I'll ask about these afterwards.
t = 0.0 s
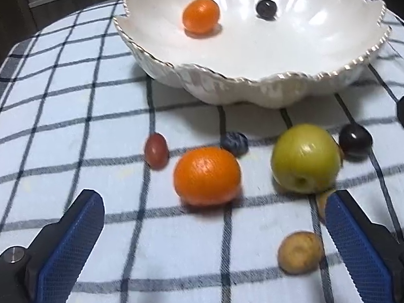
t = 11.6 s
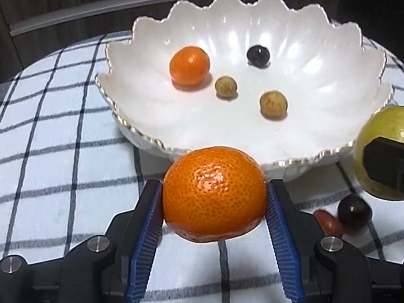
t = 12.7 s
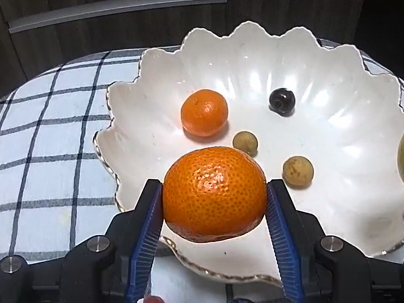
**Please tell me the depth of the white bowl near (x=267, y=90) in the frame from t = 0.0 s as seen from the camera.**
About 206 mm.

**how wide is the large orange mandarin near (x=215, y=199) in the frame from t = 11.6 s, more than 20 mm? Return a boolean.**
True

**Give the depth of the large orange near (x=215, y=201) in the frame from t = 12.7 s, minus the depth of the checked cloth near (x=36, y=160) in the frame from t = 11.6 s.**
-162 mm.

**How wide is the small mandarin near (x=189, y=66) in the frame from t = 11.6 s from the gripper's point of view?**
About 43 mm.

